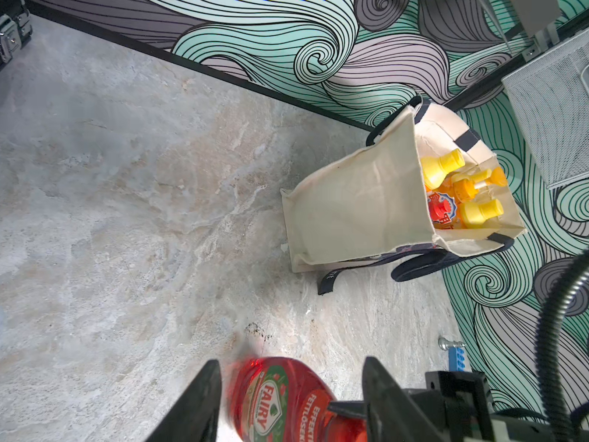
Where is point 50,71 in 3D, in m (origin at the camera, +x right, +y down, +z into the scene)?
(-0.311, -0.178, 0.314)

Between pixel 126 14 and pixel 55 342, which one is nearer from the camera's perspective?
pixel 55 342

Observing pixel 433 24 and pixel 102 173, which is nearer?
pixel 102 173

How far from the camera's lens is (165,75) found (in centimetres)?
40.6

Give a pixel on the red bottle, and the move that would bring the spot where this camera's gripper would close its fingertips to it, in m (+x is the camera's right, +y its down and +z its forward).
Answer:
(275, 394), offset (-0.019, 0.119, 0.164)

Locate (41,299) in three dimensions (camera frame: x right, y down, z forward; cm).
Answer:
(-26.0, 7.5, 24.8)

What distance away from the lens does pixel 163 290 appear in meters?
0.314

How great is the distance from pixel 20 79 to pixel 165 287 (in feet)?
0.949

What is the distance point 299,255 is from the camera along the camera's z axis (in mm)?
423

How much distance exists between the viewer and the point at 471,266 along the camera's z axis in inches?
29.69

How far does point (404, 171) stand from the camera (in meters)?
0.282

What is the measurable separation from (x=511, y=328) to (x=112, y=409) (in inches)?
35.34

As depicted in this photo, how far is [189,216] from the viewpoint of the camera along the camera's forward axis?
36.0 cm

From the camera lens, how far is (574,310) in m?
0.592

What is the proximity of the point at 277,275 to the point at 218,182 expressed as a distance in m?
0.175

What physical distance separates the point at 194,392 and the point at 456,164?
17.43 inches

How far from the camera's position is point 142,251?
31.3cm
